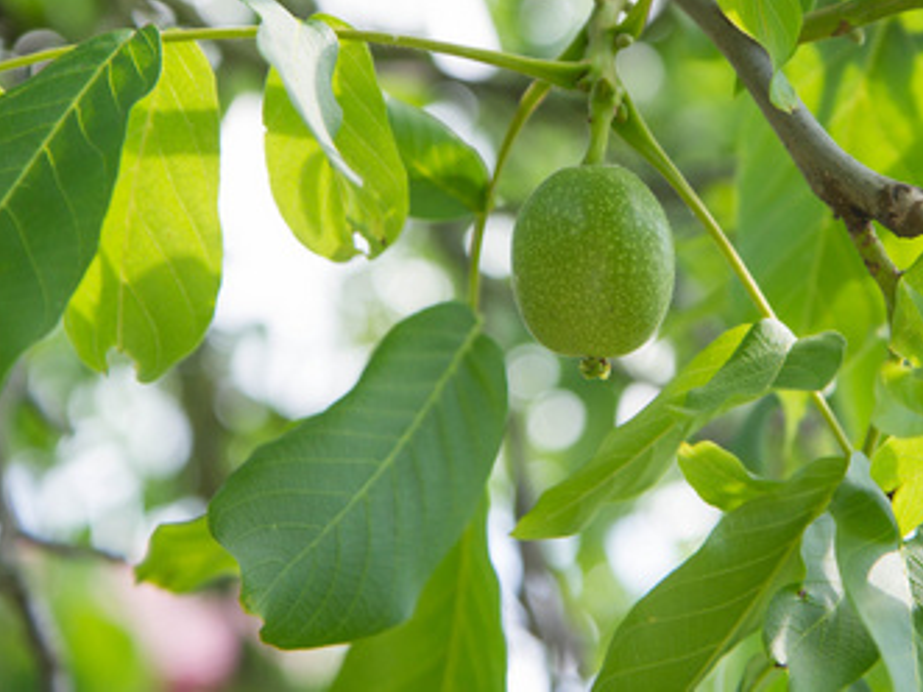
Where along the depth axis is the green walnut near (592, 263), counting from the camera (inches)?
18.8 inches
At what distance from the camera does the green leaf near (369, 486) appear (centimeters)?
48.2 centimeters
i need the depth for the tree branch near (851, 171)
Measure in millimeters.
473 millimeters
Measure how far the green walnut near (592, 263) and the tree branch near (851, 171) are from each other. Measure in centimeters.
6.3 centimeters
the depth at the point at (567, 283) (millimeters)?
480 millimeters
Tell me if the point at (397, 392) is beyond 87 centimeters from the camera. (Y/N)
N
